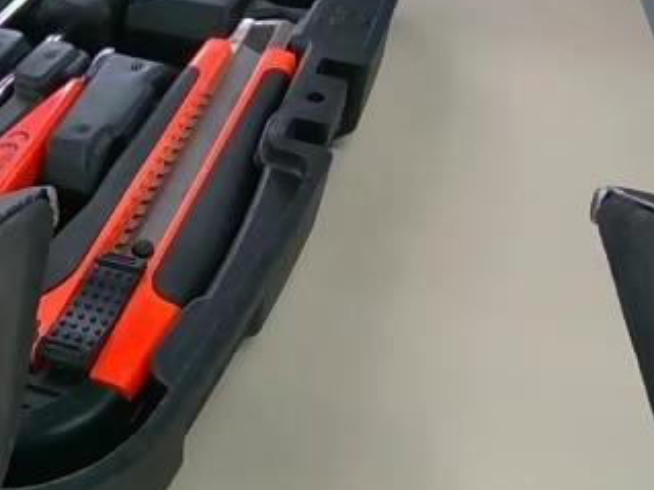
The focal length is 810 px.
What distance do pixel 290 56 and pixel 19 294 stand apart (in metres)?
0.150

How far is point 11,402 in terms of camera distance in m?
0.085

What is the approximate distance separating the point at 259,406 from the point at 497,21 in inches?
6.54

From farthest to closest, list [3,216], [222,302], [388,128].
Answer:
[388,128]
[222,302]
[3,216]

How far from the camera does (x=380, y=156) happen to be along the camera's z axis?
22.8cm

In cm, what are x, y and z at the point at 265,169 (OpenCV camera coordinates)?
(-1.4, -1.8, 18.9)

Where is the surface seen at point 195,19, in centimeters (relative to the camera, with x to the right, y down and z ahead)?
(-3.9, -6.7, 23.6)

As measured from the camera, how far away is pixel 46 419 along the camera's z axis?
0.476 feet

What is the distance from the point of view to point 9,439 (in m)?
0.084

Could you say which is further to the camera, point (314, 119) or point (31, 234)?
point (314, 119)

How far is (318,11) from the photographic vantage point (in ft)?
0.767

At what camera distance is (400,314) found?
19.1cm

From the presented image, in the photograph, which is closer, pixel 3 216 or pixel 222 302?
pixel 3 216

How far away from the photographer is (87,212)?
0.183 metres

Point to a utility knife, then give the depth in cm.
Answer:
(191, 195), 18.6 cm

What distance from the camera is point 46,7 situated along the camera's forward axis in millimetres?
235

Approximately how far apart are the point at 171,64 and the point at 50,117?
0.168ft

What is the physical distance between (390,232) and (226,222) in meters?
0.047
